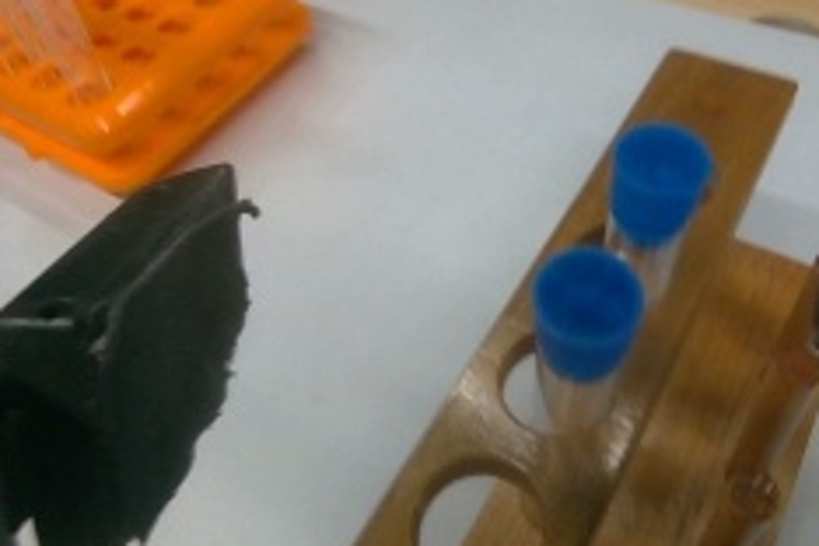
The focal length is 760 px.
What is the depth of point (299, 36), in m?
0.349
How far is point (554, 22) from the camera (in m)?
0.362
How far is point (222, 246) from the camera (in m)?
0.085
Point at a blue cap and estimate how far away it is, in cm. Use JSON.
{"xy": [586, 292], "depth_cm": 11.4}
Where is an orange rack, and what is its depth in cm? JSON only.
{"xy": [194, 12], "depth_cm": 31.3}
